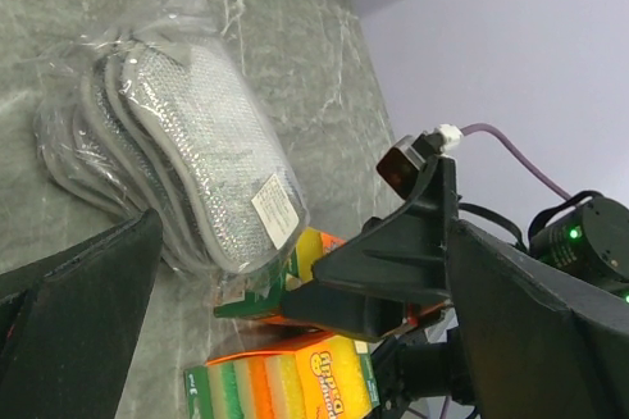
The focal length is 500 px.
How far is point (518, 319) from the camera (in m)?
0.095
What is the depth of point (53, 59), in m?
0.340
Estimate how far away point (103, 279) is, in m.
0.111
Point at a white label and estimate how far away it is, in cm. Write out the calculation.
Pixel: (273, 204)
Edge pixels: (263, 186), (289, 236)
Span in the image = √((289 − 263)² + (236 − 186)²) = 56 px
Real span ≈ 3.8 cm
Distance = focal length × real span ÷ span in the image = 500 × 3.8 ÷ 56 = 33.9 cm
